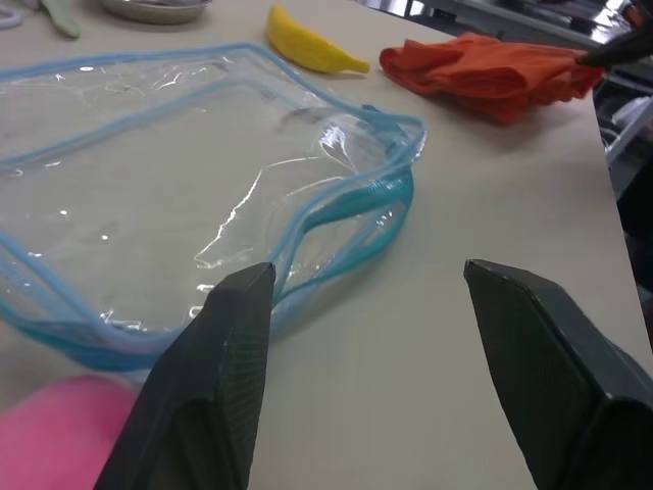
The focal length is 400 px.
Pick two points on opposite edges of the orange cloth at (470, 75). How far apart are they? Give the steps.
Physical size: about 22.7 cm
Opposite edges: (380, 61), (585, 94)
Size in the image = sqrt((585 - 380)^2 + (94 - 61)^2) = 208 px
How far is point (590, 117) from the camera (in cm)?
51.7
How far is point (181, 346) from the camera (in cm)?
6.5
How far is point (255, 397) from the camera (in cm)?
7.5
